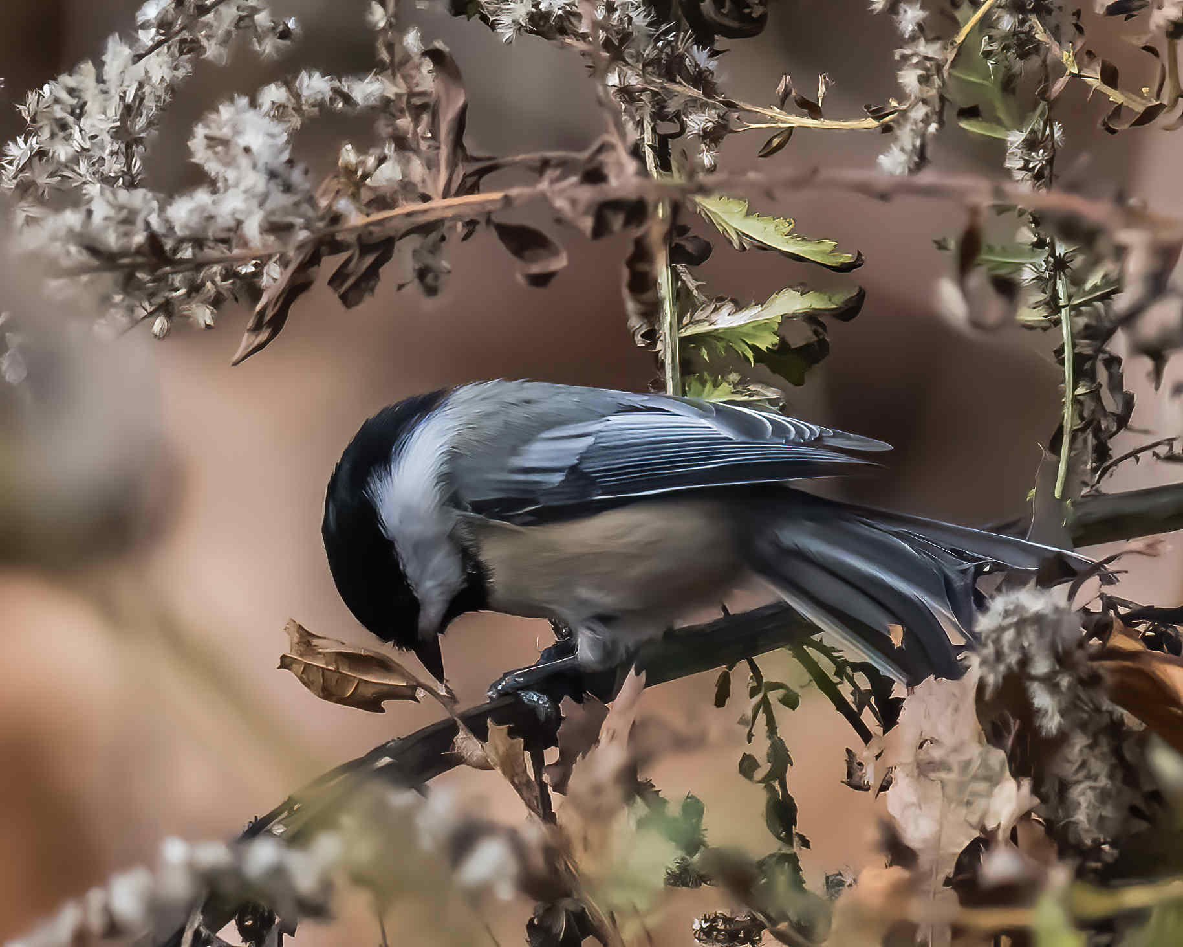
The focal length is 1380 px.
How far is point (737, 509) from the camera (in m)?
0.209
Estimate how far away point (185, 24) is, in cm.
18.9
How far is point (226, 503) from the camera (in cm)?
27.2
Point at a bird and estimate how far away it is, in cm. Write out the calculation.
Location: (636, 528)
Edges: (328, 492), (1079, 569)
Size in pixels = sqrt((1079 - 328)**2 + (569 - 492)**2) = 755 px
Real size ~ 11.5 cm
Depth = focal length * real size / size in pixels = 1380 * 11.5 / 755 = 21.0 cm
